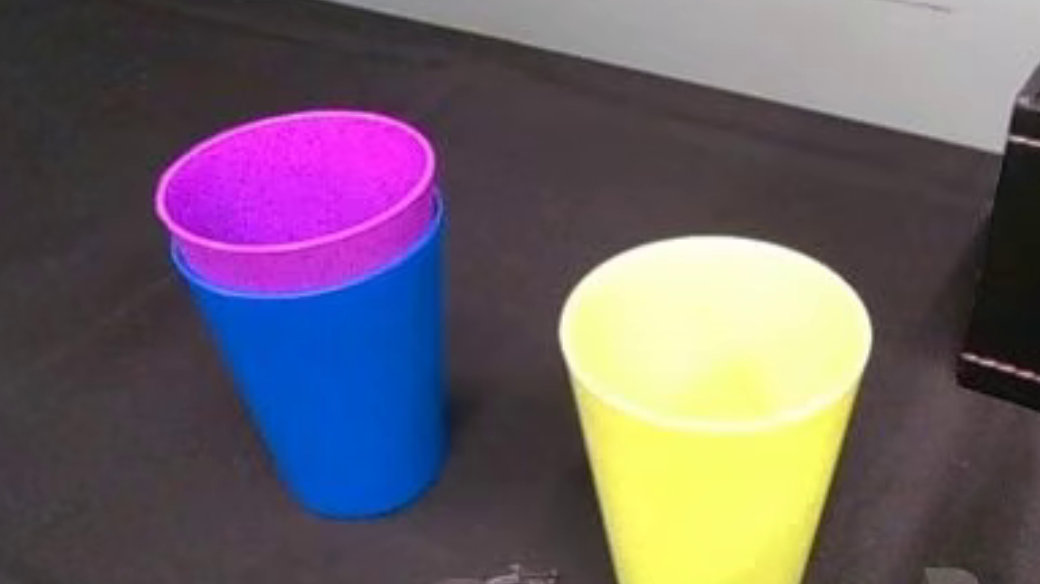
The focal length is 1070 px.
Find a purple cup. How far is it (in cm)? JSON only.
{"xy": [289, 202], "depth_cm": 28.1}
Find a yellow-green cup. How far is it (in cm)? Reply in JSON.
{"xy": [718, 351], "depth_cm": 25.6}
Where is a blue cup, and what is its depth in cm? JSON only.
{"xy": [338, 370], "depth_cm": 24.8}
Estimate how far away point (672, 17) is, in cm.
79.5
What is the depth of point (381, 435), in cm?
26.7
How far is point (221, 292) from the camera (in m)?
0.23
